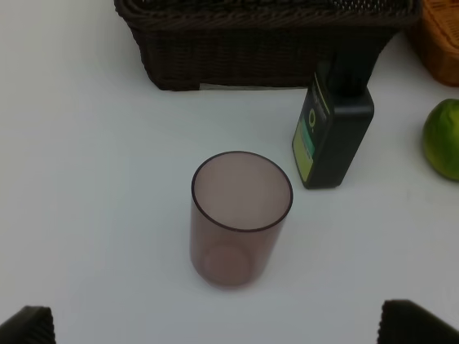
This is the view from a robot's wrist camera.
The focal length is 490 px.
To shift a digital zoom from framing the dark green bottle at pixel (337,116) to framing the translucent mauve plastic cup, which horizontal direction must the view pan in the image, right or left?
Left
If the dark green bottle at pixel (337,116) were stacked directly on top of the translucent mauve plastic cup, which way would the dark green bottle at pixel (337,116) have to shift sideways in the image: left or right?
Left
